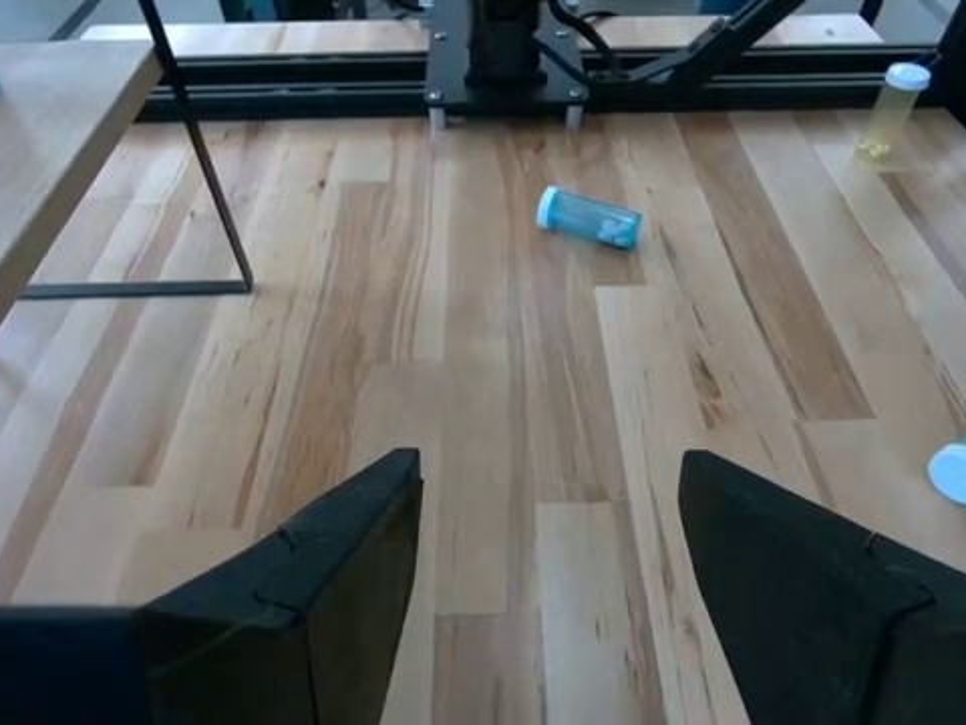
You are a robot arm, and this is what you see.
Prompt: Shove the blue bottle seen at column 576, row 214 away from the white cap seen at column 962, row 470: does it go right or left in this picture?
Response: Left

Prompt: In the camera image, which side of the white cap seen at column 962, row 470, right or left, is the one farther from the gripper?
Response: Right

